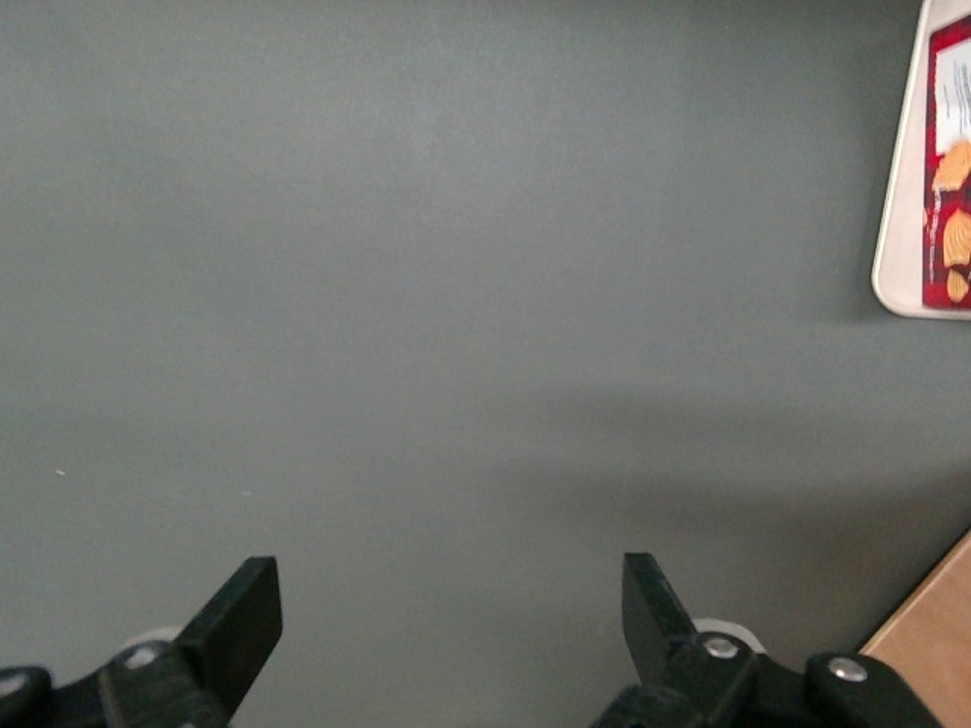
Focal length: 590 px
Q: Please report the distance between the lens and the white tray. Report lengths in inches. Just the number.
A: 19.2
